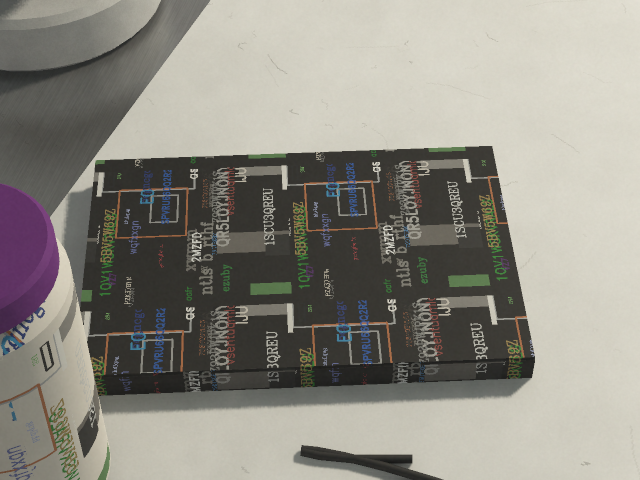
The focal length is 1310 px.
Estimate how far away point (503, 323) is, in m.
0.569
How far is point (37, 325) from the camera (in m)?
0.432
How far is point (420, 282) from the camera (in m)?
0.585
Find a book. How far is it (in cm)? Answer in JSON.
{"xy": [301, 272], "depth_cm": 59.0}
